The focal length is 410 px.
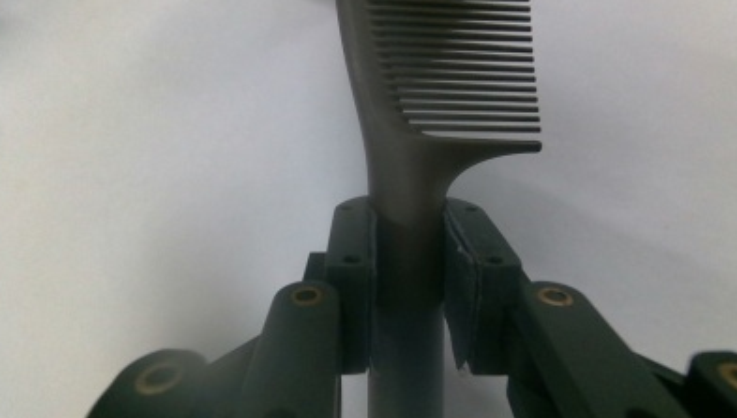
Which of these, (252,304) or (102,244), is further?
(102,244)

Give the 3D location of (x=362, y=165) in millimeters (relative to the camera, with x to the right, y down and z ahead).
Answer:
(-2, -18, 170)

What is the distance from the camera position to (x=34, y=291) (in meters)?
0.188

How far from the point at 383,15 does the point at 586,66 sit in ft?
0.389

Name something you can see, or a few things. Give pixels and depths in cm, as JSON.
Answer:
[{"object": "grey comb", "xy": [441, 85], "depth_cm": 8.1}]

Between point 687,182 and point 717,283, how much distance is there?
0.113 feet

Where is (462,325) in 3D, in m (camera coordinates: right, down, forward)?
(0.018, 0.023, 0.080)

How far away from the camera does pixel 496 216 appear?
148 mm

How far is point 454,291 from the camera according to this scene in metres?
0.084

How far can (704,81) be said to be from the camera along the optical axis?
0.485 ft

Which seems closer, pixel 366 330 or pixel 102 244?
pixel 366 330

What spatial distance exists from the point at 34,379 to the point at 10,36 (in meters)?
0.239

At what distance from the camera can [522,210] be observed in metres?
0.147

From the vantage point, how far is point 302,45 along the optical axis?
0.205 metres

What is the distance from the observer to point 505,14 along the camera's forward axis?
0.268ft

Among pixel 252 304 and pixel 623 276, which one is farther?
pixel 252 304

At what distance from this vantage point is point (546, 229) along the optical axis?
0.142 meters

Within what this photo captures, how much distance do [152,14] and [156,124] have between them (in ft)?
0.285
